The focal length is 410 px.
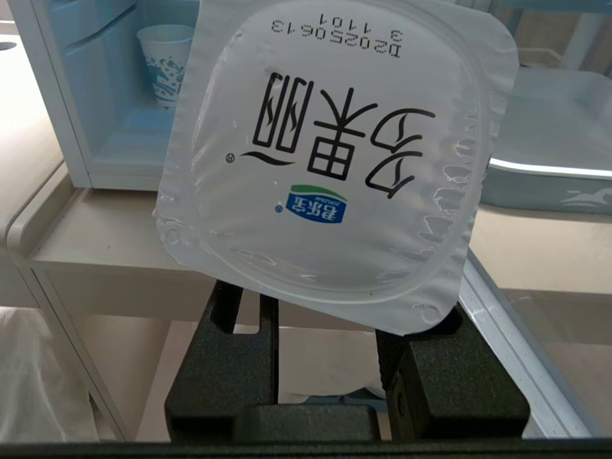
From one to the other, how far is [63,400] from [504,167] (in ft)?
2.721

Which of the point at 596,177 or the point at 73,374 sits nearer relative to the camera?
the point at 596,177

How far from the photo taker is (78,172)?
18.58 inches

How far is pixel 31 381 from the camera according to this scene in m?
0.728

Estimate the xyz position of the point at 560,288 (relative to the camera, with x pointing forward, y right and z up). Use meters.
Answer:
(0.446, 0.267, -0.062)

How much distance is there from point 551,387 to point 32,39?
1.688 feet

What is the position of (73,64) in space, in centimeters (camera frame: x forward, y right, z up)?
(41.1, -23.9, 16.9)

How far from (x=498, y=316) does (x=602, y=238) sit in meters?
0.294

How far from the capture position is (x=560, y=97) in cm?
79.2

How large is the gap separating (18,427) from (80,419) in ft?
0.380

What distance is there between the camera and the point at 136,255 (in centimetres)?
42.9

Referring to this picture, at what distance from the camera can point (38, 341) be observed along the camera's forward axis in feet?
2.326

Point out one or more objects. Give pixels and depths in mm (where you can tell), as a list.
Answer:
- cup (329, 159)
- grey tray (578, 173): 511 mm

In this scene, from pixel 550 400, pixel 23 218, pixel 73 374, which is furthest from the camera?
pixel 73 374

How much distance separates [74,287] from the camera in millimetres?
449

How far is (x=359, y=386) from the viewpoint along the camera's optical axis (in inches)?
29.94

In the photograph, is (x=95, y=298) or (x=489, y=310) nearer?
(x=489, y=310)

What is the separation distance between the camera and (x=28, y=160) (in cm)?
54.4
